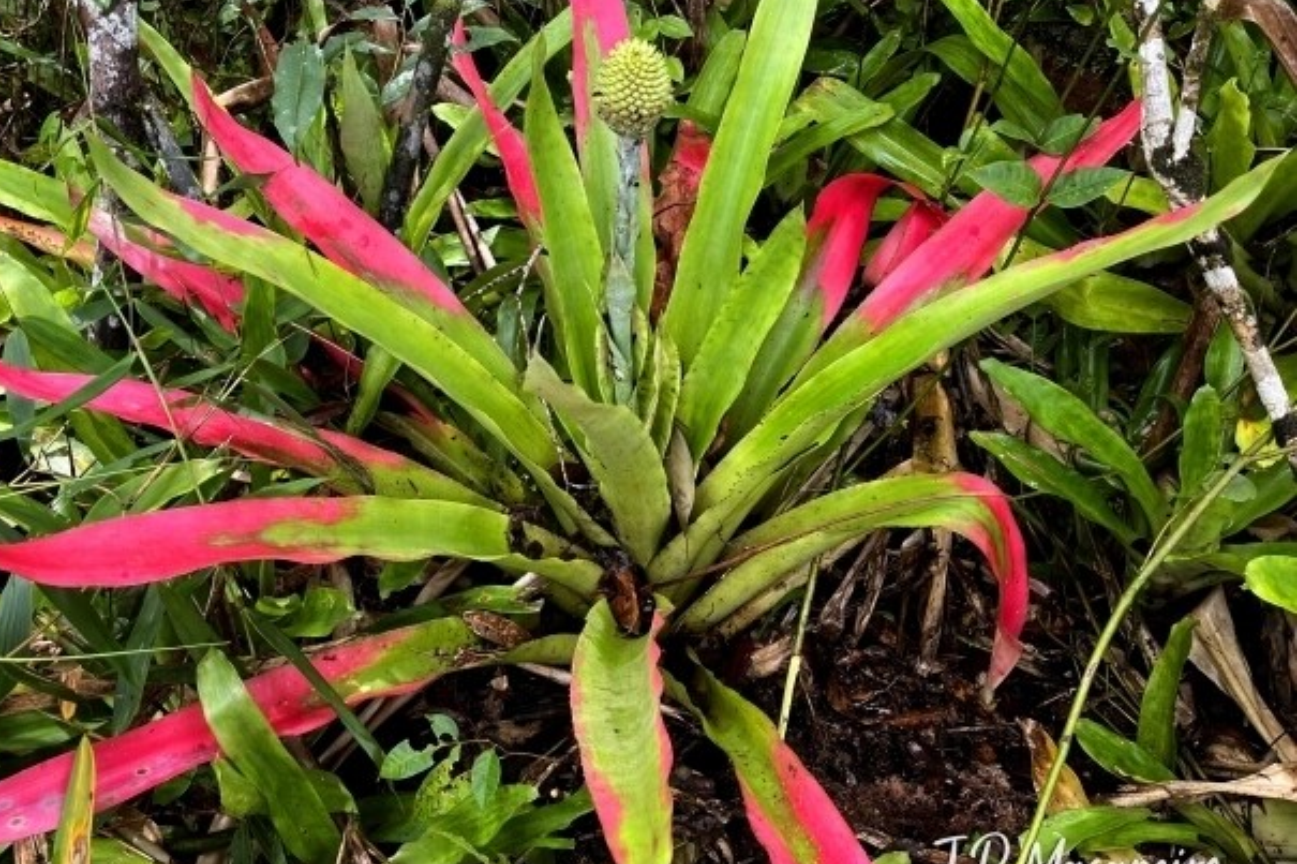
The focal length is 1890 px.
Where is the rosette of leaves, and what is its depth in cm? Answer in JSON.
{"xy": [575, 436], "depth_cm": 128.9}
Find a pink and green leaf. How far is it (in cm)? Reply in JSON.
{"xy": [269, 539], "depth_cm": 118.0}
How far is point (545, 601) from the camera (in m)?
1.361
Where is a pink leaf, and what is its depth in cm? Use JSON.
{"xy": [196, 736], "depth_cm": 119.8}
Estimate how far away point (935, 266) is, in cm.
134.1
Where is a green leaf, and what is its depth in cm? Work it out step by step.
Location: (348, 307)
Edge pixels: (91, 149), (554, 444)
Size in pixels = sqrt((554 - 91)**2 + (444 - 149)**2) = 549 px
True size ~ 36.0 cm
Distance from the camera = focal length * true size / size in pixels = 1890 * 36.0 / 549 = 123.9 cm
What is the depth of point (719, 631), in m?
1.359
